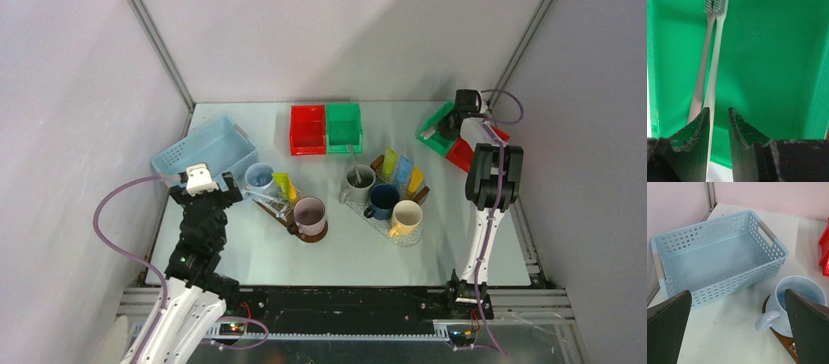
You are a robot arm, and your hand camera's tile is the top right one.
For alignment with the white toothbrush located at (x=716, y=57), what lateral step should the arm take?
Left: 0.002 m.
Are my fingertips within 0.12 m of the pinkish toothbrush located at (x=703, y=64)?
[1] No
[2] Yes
2
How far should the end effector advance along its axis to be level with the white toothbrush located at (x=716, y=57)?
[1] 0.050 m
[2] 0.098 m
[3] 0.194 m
1
